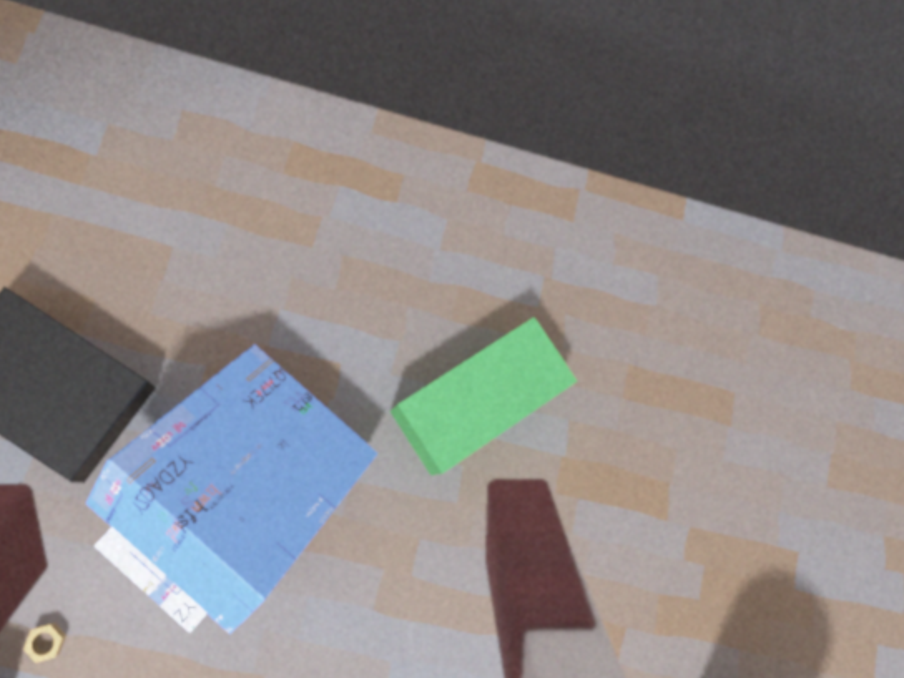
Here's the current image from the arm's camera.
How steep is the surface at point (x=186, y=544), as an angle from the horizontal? 53 deg
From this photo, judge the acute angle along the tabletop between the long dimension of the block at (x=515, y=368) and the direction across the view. 34 deg
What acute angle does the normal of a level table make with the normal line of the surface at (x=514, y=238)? 0 deg
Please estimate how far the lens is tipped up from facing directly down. 18 deg
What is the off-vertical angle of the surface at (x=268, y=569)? 54 deg
